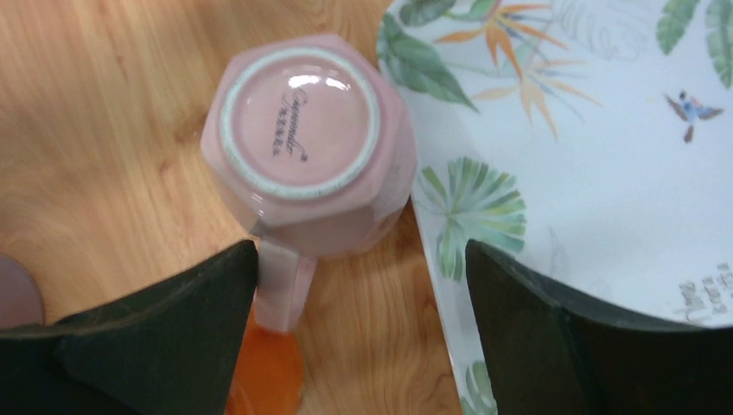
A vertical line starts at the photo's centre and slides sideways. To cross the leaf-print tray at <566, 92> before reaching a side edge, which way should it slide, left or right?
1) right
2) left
1
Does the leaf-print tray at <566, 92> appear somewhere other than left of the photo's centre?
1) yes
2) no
1
